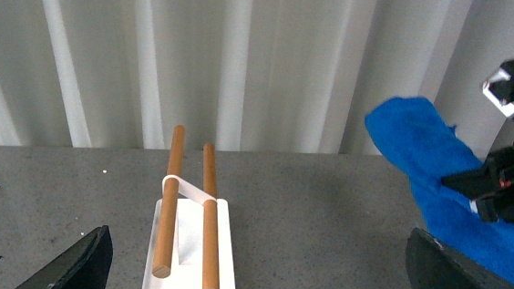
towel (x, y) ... (441, 179)
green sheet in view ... False.
